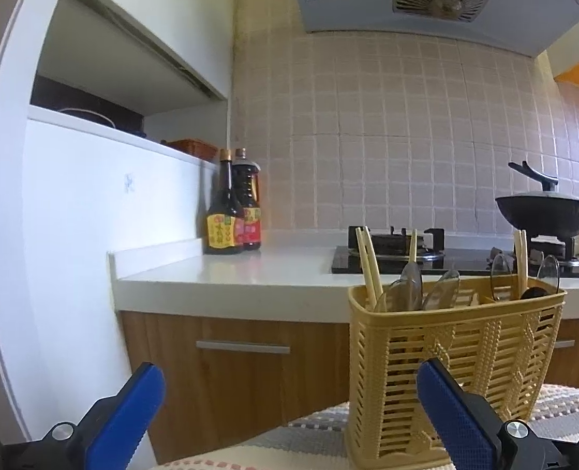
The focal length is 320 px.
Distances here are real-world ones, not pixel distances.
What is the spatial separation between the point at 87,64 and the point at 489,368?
916 mm

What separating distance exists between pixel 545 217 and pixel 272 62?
0.945 m

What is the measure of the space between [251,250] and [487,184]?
784 mm

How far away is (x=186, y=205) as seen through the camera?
2.438 ft

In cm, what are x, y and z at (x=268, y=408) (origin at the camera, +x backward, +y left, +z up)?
(-43.7, 3.3, -26.4)

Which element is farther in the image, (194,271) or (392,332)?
(194,271)

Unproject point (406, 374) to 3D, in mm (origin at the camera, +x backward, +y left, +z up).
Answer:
(-187, -79, -91)

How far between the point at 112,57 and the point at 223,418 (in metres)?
0.811

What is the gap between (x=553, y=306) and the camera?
18.5cm

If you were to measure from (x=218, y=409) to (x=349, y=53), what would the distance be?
1.079 metres

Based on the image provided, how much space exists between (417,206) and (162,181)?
2.410 feet

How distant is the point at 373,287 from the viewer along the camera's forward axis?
24.5 centimetres

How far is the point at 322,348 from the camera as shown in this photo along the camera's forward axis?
1.347 feet

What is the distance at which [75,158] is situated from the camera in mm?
378

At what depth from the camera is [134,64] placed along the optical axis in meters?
0.656

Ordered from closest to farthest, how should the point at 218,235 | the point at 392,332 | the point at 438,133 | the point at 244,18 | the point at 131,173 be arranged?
the point at 392,332
the point at 131,173
the point at 218,235
the point at 438,133
the point at 244,18

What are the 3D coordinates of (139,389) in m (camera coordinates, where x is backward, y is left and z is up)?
(-0.087, 0.050, -0.049)

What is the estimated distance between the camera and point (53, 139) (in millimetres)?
328

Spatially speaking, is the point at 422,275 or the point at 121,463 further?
the point at 422,275

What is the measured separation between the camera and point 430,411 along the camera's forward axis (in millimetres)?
90

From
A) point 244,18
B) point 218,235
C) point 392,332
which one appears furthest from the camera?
point 244,18

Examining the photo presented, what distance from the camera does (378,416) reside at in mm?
192

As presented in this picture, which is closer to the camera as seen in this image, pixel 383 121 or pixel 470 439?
pixel 470 439
